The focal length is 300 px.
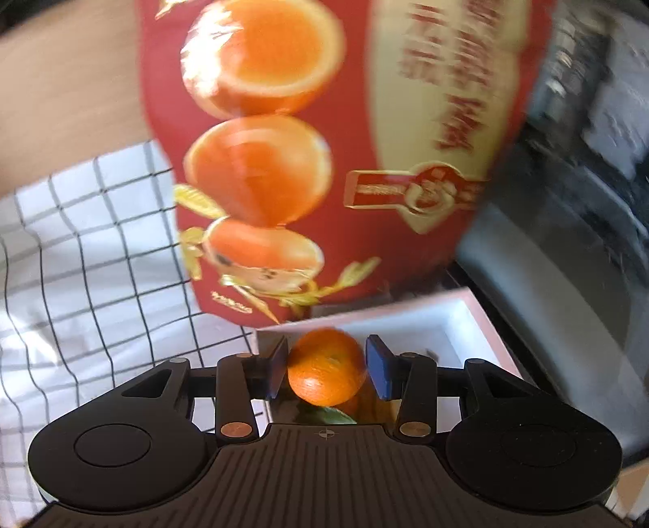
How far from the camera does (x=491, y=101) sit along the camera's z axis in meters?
0.155

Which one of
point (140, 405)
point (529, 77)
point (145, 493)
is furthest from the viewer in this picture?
point (529, 77)

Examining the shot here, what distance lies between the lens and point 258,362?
98mm

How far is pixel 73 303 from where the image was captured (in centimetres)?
20.2

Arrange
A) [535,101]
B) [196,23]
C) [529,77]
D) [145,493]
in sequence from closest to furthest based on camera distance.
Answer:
1. [145,493]
2. [196,23]
3. [529,77]
4. [535,101]

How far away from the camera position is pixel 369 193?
181 millimetres

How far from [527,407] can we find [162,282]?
28.6cm

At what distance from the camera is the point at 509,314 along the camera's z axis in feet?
0.889

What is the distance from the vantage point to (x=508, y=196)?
0.264 meters

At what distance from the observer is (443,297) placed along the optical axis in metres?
0.250

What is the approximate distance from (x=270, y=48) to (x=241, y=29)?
0.019 m

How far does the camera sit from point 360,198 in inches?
7.22

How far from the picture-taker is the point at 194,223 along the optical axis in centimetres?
20.1

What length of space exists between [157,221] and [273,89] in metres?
0.183

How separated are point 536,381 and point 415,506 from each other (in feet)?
0.949

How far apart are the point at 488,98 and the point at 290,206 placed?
0.149m

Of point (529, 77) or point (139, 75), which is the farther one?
point (529, 77)

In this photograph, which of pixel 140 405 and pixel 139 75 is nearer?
pixel 140 405

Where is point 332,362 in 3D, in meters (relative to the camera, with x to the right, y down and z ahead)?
(0.003, 0.041, 0.129)

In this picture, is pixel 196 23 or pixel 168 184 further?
pixel 168 184

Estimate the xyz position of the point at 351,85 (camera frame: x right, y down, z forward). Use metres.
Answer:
(0.014, -0.094, 0.135)

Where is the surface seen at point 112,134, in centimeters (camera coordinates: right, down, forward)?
(-16.8, -10.7, 18.0)

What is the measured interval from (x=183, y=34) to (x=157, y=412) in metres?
0.163
